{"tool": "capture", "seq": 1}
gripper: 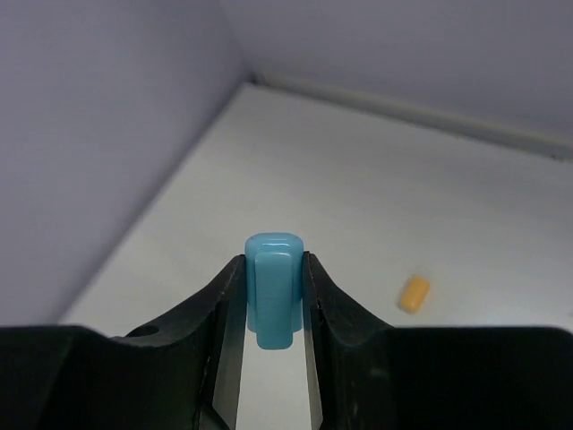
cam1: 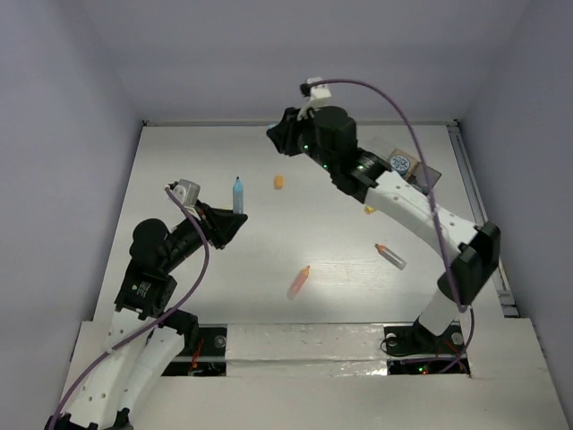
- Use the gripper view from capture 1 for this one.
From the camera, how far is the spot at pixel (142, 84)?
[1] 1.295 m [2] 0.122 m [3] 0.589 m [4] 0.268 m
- [3] 0.589 m
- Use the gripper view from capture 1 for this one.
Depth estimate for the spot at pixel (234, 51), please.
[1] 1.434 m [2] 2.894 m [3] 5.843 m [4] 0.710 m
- [4] 0.710 m
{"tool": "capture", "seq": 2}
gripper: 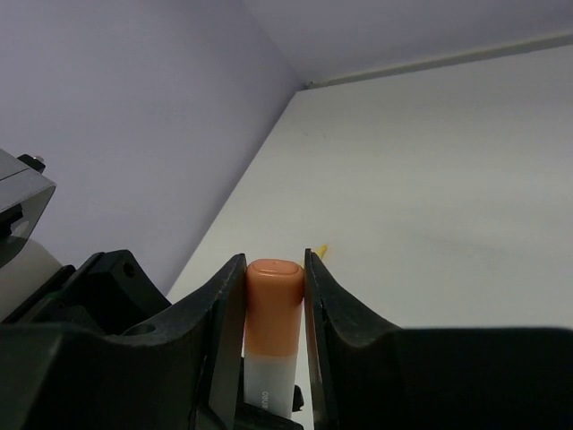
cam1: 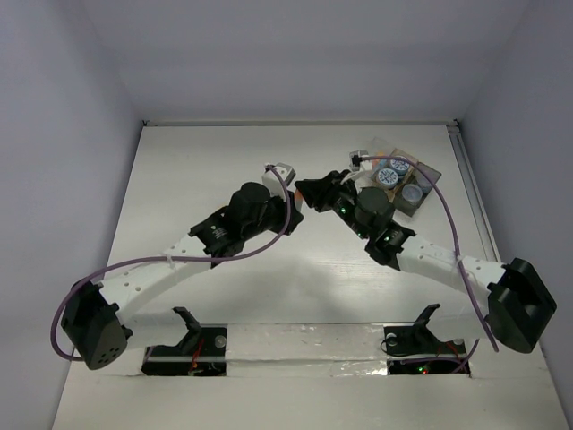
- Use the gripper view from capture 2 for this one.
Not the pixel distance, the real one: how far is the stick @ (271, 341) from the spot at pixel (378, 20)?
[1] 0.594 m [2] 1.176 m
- [1] 0.594 m
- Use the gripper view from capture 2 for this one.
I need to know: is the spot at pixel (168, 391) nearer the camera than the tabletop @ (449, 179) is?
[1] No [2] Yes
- [2] Yes
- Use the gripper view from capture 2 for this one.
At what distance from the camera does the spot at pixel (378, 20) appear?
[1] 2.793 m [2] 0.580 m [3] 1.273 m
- [2] 0.580 m
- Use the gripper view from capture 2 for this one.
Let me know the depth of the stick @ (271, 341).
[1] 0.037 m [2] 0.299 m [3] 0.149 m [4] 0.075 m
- [3] 0.149 m
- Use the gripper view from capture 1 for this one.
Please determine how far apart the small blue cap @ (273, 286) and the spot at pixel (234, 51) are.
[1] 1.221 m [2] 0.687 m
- [2] 0.687 m
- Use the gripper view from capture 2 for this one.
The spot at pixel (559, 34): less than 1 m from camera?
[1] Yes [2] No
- [1] Yes
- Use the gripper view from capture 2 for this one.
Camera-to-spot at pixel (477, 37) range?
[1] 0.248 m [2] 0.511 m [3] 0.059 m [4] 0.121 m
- [2] 0.511 m
